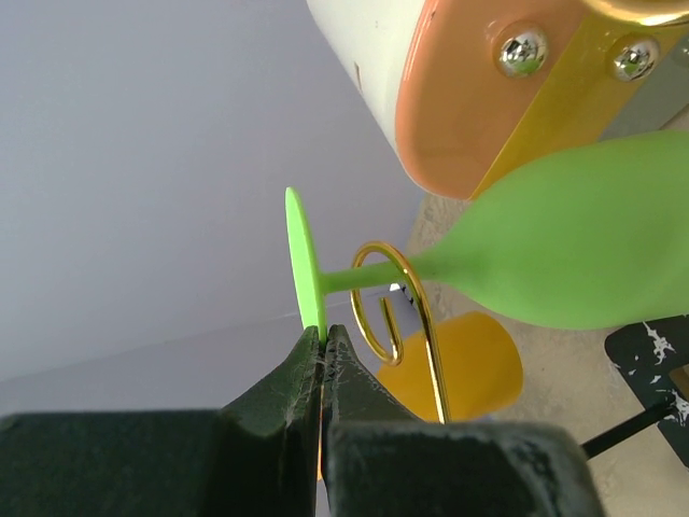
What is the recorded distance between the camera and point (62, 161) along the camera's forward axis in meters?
0.41

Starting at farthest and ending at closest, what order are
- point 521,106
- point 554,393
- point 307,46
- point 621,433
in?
point 554,393, point 307,46, point 621,433, point 521,106

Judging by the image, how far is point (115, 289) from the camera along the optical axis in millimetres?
541

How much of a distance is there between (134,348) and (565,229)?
64.0cm

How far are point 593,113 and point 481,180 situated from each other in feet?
0.24

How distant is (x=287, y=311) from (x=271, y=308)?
0.111ft

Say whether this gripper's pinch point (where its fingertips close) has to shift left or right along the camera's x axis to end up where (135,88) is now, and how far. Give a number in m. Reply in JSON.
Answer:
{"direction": "left", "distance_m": 0.194}

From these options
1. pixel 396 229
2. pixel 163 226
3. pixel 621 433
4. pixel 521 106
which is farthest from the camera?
pixel 396 229

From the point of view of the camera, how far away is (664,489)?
0.38m

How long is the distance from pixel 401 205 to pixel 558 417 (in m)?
0.35

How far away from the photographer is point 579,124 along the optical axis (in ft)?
0.81

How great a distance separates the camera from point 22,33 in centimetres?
33.4

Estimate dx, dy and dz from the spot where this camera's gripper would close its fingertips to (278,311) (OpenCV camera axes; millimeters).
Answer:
(-112, 59, 556)

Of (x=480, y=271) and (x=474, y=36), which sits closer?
(x=480, y=271)

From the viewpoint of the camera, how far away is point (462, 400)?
302 mm

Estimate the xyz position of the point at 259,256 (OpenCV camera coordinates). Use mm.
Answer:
(-129, -7, 602)

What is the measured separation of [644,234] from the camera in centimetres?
14.4

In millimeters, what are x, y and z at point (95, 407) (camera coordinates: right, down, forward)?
(-342, 195, 556)

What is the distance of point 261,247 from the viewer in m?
0.59

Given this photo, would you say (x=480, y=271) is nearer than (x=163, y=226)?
Yes

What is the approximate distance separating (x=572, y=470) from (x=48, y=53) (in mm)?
459

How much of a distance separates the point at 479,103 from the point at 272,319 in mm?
564

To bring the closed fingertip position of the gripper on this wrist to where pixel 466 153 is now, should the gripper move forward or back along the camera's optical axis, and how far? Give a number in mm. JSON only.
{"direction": "forward", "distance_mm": 87}

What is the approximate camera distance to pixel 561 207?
0.15m

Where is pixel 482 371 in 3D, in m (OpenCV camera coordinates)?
(0.098, 0.080, 0.308)

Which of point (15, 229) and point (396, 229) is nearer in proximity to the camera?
point (15, 229)

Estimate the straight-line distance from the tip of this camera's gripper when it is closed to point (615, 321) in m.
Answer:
0.11
